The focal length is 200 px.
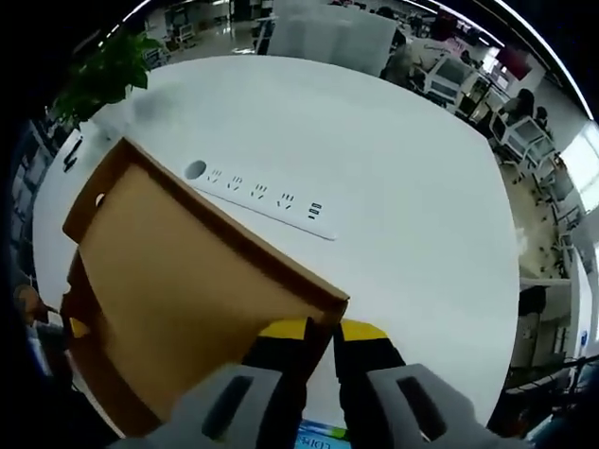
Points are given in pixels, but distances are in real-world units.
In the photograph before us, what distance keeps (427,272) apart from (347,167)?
20.5cm

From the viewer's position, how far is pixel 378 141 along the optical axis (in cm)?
34.5

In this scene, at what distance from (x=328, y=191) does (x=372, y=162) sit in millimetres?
107

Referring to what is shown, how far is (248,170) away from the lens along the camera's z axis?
11.70 inches

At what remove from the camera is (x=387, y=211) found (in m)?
0.278

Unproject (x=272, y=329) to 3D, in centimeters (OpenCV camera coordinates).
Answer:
(-1.5, 5.3, 9.1)

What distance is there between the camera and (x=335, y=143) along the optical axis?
33.3 centimetres

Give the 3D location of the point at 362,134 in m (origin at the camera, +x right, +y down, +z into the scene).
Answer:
(0.122, -0.178, 0.350)

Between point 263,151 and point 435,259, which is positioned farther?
point 263,151

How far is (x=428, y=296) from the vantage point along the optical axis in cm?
22.4

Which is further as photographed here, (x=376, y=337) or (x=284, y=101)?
(x=284, y=101)

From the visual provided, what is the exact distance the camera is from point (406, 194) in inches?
11.58

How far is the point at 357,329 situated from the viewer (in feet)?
0.295

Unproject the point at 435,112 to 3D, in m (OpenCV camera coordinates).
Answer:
(0.420, -0.359, 0.447)

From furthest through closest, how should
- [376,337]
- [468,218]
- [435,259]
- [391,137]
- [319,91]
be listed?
[319,91] > [391,137] > [468,218] > [435,259] > [376,337]

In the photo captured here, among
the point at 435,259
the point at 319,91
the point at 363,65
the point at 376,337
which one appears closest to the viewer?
the point at 376,337

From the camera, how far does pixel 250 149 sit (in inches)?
12.48

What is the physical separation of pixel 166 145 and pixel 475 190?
68.6cm

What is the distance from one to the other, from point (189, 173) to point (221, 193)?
0.083 m

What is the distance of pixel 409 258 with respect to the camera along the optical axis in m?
0.248

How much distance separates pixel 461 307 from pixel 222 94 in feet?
2.229

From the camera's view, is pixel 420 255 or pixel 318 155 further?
pixel 318 155

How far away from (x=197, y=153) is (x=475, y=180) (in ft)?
1.999
